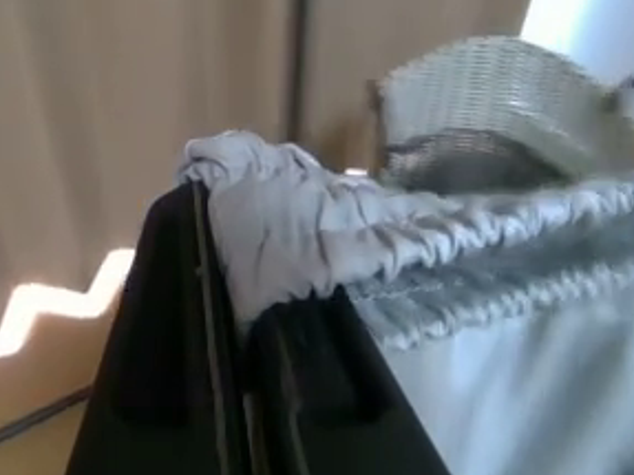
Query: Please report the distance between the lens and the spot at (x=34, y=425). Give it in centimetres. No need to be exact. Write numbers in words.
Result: One hundred eight centimetres
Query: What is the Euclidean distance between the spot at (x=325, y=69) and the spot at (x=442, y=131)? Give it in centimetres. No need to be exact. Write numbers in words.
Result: Twenty-three centimetres
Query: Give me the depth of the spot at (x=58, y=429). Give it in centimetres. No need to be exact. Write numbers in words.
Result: One hundred eight centimetres
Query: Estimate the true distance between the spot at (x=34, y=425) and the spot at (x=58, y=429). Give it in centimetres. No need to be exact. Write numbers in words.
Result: Four centimetres
